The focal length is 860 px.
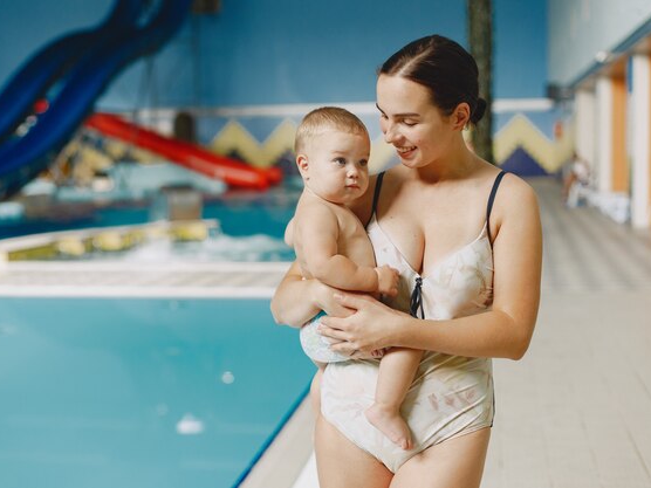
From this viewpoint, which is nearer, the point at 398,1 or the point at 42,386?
the point at 42,386

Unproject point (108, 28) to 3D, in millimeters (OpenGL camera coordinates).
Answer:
(-4322, 4287, -17169)

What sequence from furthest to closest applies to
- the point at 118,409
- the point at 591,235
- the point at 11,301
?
the point at 591,235, the point at 11,301, the point at 118,409

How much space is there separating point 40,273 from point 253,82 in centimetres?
1443

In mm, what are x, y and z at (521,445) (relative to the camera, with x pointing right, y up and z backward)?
(760, -781, -3358)

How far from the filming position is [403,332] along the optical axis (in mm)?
1384

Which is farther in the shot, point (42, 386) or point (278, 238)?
point (278, 238)

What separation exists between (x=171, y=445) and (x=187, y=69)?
18.9 m

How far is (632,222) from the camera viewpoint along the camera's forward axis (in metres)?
10.8

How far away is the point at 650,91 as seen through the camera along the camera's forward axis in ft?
34.3

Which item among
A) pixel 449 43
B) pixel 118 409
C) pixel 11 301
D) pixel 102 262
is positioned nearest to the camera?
pixel 449 43

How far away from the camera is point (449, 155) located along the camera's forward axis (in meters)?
1.52

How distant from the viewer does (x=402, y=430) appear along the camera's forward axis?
146 centimetres

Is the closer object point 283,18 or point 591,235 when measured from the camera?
point 591,235

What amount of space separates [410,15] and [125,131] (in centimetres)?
740

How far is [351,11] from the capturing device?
21.0 meters

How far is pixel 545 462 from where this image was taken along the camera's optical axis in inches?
124

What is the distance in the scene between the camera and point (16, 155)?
40.7 ft

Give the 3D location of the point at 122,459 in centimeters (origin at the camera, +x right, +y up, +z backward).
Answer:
(-89, -94, -377)

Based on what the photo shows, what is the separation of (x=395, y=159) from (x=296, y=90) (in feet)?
9.84

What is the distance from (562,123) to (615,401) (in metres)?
17.8

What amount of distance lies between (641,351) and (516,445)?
1.72 m

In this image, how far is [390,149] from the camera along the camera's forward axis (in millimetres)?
21248
